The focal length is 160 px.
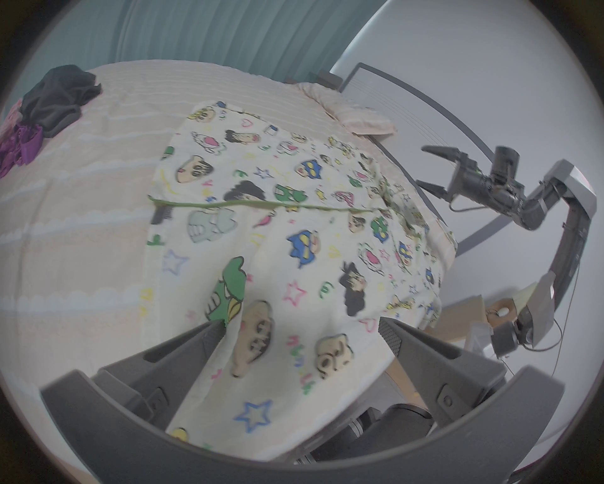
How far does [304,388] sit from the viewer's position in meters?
0.10

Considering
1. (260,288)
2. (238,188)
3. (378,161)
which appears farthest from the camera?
(378,161)

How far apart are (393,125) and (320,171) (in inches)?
35.79

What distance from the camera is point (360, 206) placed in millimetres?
289

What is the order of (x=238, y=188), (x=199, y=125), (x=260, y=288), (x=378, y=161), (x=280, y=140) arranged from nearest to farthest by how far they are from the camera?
(x=260, y=288) → (x=238, y=188) → (x=199, y=125) → (x=280, y=140) → (x=378, y=161)

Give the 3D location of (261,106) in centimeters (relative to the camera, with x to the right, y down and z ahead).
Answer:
(-11.4, -39.6, 38.3)

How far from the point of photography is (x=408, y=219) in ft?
1.28

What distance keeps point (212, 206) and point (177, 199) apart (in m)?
0.04

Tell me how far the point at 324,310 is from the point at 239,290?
0.267 ft

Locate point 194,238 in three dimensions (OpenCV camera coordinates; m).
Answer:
(-0.094, -0.004, 0.129)

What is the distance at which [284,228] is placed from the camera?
0.18 metres

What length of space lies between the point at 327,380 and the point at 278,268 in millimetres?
110

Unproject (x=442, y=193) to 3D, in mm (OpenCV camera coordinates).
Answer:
(322, -111, 287)

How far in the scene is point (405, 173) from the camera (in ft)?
2.62

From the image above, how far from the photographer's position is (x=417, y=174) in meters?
0.75

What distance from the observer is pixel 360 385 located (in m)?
0.13

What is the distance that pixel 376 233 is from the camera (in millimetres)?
268

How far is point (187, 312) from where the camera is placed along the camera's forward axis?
0.10 m

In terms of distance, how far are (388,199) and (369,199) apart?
6.2cm

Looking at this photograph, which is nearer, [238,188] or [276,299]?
[276,299]

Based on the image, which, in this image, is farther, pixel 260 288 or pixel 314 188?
pixel 314 188

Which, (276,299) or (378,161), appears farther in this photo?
(378,161)

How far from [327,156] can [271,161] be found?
0.18 metres
